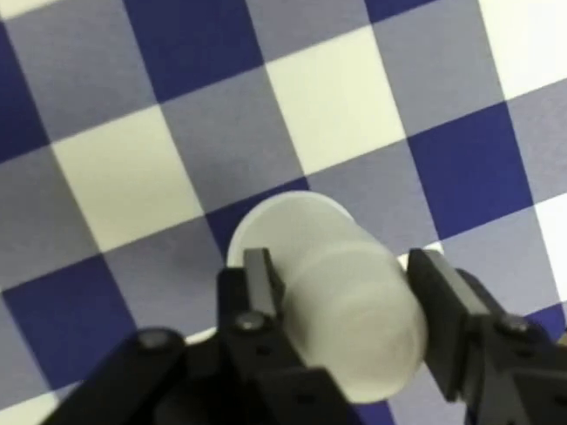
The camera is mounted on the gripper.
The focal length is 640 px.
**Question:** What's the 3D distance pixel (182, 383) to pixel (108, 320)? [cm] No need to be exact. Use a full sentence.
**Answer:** Pixel (108, 320) lies at a distance from pixel (182, 383) of about 14 cm.

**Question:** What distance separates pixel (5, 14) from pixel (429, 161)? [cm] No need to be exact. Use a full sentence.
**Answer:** Pixel (5, 14) and pixel (429, 161) sit about 16 cm from each other.

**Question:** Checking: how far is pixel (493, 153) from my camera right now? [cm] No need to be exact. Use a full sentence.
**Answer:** From where the picture was taken, pixel (493, 153) is about 26 cm away.

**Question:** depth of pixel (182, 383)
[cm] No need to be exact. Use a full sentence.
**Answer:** By my estimate, pixel (182, 383) is 11 cm from the camera.

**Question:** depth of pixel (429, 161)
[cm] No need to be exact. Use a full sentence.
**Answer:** From where the picture was taken, pixel (429, 161) is about 25 cm away.

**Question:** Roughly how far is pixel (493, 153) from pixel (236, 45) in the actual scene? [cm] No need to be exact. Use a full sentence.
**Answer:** The real-world distance between pixel (493, 153) and pixel (236, 45) is approximately 11 cm.

